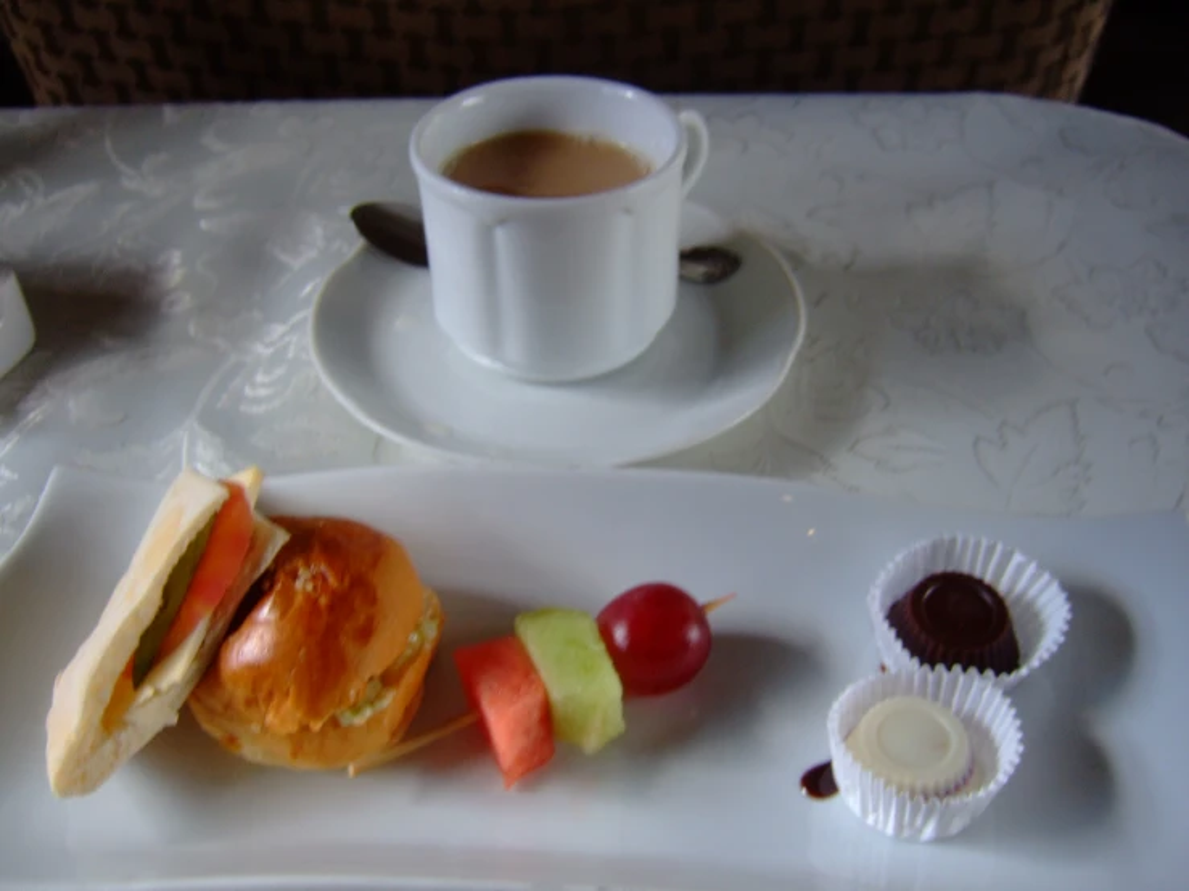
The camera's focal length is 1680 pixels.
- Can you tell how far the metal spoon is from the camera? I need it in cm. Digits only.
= 55.0
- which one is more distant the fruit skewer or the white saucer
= white saucer
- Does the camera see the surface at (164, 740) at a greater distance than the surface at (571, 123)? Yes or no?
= No.
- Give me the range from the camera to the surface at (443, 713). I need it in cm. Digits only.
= 42.9
